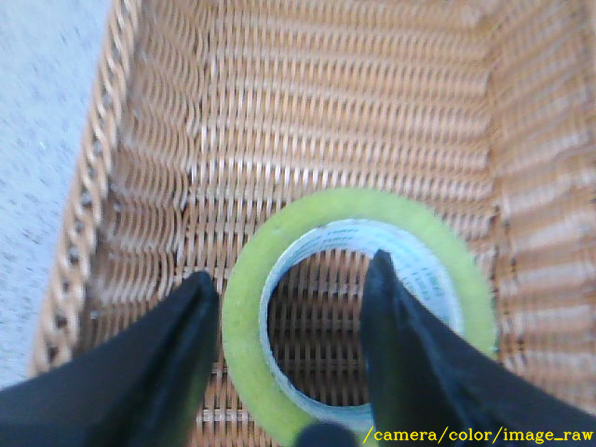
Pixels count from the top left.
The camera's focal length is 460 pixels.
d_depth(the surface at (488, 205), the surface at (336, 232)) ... 55mm
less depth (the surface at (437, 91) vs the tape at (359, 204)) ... the tape at (359, 204)
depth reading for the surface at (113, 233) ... 200mm
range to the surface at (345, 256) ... 246mm
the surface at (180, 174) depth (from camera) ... 244mm
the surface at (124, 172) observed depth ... 206mm
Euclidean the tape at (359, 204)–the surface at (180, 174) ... 101mm
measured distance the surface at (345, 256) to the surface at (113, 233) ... 117mm
